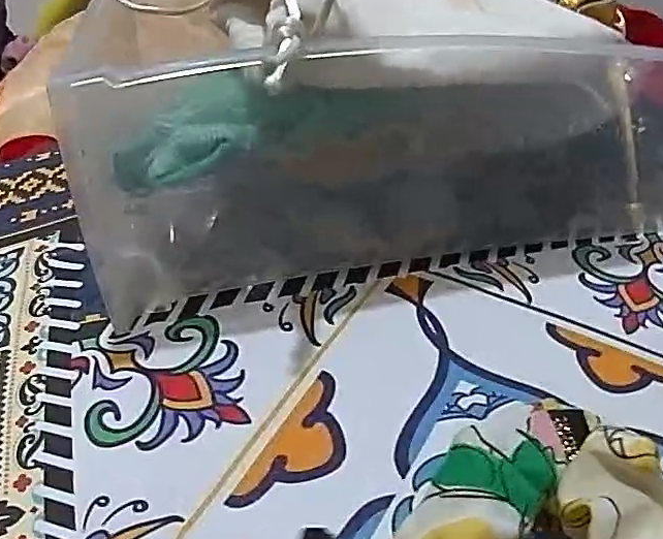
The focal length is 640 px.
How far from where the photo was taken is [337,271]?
0.192 metres

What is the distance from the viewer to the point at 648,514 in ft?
0.325

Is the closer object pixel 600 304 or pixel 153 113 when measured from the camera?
pixel 153 113

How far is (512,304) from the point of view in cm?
18.3

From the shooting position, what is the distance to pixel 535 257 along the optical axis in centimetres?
20.2

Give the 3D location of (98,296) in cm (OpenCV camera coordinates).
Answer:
(-7.4, 0.6, 19.2)

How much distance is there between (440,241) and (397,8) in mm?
72

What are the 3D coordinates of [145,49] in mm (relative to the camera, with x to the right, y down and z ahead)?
(-88, -104, 276)

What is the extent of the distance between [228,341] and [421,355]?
0.175 feet

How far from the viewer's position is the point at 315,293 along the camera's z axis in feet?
0.619

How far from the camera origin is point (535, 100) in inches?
6.50

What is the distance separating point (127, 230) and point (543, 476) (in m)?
0.117

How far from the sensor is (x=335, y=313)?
0.182 meters

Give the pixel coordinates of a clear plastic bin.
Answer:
[436, 166]

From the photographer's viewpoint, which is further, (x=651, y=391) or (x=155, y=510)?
(x=651, y=391)

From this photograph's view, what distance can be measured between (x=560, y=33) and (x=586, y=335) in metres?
0.090

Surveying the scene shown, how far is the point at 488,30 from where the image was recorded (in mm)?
169

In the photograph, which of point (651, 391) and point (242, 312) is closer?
point (651, 391)
